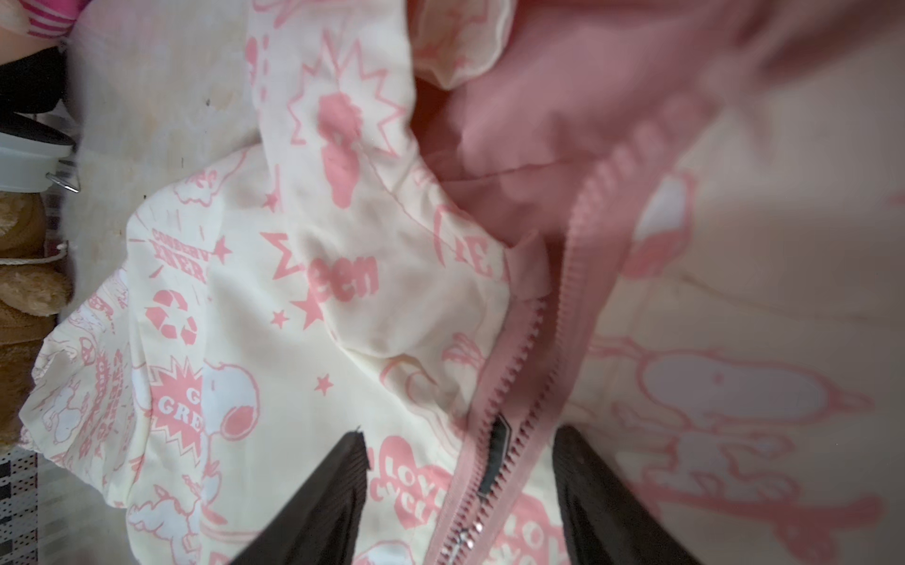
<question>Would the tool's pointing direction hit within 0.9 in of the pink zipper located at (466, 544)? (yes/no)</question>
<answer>No.</answer>
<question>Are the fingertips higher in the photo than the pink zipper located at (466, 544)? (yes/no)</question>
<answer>Yes.</answer>
